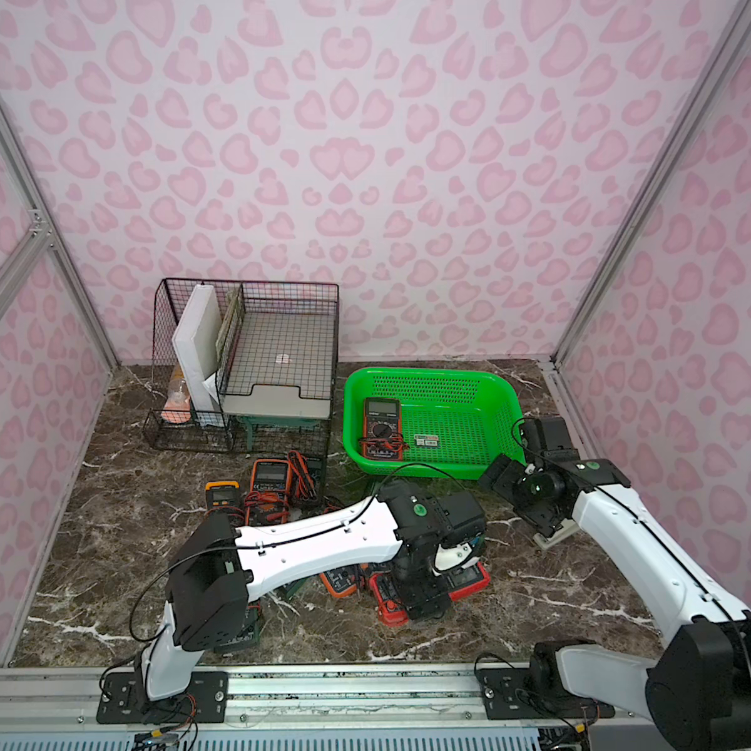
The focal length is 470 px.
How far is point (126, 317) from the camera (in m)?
1.17
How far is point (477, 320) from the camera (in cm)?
118.4
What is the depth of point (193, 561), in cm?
48.6
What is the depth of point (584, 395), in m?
1.19
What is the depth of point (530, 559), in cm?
89.7
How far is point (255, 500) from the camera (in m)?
0.93
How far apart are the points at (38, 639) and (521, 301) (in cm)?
122.5
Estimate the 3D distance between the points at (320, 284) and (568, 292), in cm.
59.4
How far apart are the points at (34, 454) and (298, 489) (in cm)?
54.4
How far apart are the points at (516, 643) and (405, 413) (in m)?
0.51
